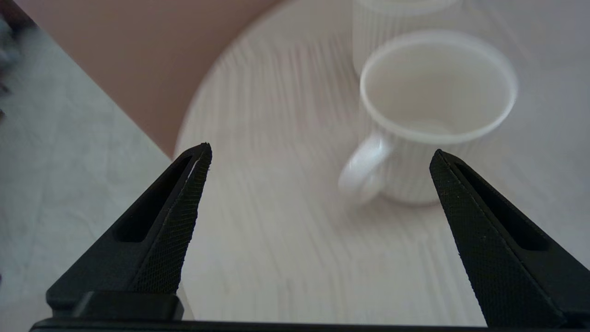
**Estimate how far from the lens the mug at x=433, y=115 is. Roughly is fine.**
It's 27 centimetres away.

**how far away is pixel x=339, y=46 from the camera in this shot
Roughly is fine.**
The camera is 36 centimetres from pixel x=339, y=46.

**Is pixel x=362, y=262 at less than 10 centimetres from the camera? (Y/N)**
N.

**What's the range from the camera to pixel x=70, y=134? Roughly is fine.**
Roughly 149 centimetres from the viewpoint.

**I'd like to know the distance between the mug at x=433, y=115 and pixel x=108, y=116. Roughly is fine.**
My estimate is 166 centimetres.

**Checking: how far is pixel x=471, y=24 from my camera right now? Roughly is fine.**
Depth: 36 centimetres.

